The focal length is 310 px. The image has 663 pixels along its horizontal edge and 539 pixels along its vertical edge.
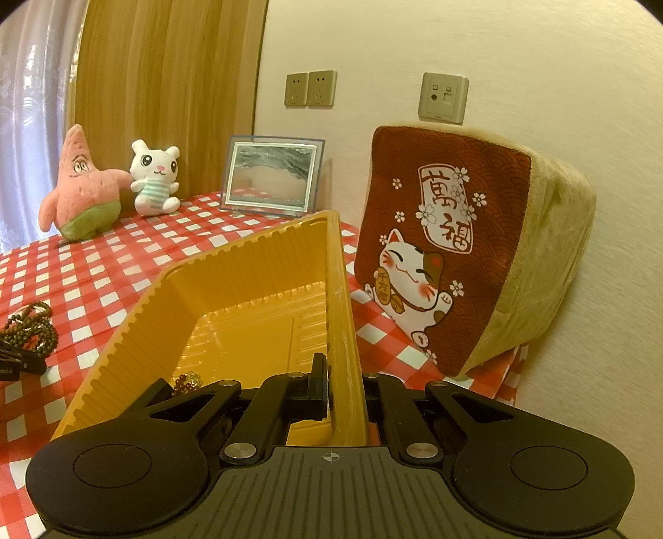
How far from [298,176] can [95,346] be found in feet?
1.643

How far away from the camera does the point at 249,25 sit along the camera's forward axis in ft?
2.002

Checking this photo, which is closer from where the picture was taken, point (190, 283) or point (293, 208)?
point (190, 283)

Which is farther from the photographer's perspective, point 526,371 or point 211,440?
point 526,371

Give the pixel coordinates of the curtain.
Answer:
[25,124]

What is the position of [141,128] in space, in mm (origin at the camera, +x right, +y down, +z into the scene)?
(-454, -379, 571)

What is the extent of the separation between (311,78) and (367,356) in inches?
24.84

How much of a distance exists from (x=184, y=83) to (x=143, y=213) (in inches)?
13.64

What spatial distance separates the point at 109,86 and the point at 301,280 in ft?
2.186

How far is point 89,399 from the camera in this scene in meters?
0.162

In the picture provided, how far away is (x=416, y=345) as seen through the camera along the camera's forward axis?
0.332 meters

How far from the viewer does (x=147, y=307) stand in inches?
10.59

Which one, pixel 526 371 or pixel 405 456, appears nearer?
pixel 405 456

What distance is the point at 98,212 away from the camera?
48.8 cm

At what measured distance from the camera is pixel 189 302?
0.330 meters

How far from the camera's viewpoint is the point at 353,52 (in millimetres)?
510

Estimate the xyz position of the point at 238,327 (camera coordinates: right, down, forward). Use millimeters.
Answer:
(-89, 39, 288)

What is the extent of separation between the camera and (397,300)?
35.5 cm
